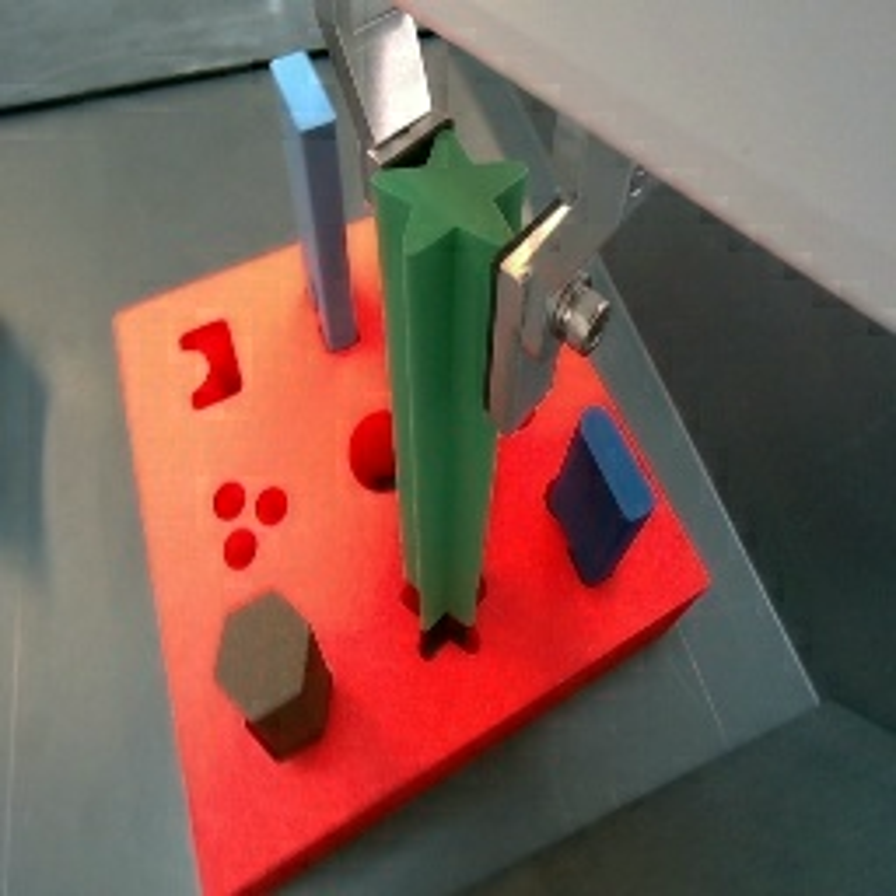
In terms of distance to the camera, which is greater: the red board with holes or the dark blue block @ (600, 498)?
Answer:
red board with holes
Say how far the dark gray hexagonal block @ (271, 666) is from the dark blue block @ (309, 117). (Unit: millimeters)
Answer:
154
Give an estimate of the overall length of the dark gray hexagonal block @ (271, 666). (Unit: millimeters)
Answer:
51
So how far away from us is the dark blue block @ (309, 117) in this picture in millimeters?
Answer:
211
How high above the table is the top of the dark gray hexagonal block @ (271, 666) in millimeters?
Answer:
101
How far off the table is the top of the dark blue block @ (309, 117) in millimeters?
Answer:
151
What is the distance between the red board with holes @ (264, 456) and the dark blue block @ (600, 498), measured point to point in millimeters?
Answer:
157
